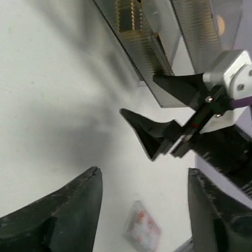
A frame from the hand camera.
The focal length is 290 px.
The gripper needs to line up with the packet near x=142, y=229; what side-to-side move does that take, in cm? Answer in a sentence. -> The arm's lateral step to align the jaws with the packet near x=142, y=229 is 1.6 centimetres to the left.
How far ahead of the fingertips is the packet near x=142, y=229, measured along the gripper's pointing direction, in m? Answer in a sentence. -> The forward distance from the fingertips along the tool axis to the packet near x=142, y=229 is 0.130 metres.
